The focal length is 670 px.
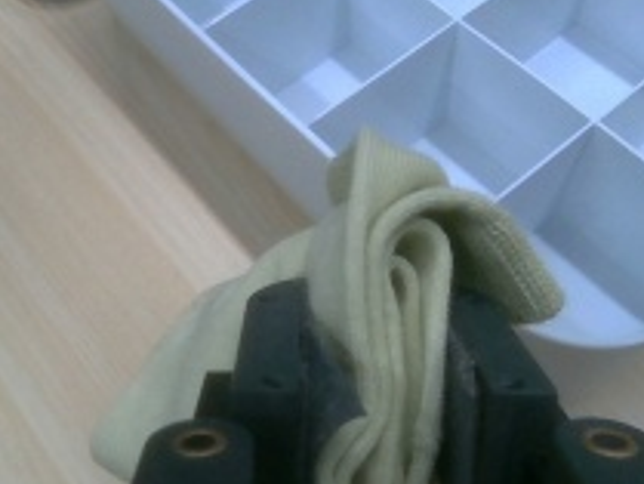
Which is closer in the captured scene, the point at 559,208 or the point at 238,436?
the point at 238,436

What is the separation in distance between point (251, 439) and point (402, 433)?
0.023m

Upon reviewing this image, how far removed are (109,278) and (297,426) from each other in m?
0.214

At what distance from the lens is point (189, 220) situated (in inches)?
10.93

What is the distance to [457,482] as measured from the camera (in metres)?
0.079

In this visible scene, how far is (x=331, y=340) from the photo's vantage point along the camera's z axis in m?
0.087

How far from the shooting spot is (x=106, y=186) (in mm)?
289

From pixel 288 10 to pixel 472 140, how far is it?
9.0 centimetres

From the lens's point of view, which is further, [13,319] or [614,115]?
[13,319]

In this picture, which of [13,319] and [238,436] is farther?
[13,319]

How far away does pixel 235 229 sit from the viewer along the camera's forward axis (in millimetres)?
273

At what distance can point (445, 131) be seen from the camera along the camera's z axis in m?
0.281

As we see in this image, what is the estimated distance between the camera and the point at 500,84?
0.240 meters

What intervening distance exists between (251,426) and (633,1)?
26.4 centimetres

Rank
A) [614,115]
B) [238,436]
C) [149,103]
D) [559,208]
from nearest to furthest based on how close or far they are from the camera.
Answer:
1. [238,436]
2. [614,115]
3. [559,208]
4. [149,103]

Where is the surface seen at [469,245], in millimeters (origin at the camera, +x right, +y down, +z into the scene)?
(22, 1, 99)

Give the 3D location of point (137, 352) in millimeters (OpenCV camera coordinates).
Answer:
(-71, 43, 252)

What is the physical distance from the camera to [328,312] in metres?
0.088

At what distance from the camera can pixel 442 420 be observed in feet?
0.278

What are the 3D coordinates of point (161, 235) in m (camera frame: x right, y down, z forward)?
(-0.066, -0.002, 0.275)

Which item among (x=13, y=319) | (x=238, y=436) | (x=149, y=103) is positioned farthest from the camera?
(x=149, y=103)

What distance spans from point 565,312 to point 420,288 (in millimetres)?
170

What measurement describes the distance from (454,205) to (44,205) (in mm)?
239
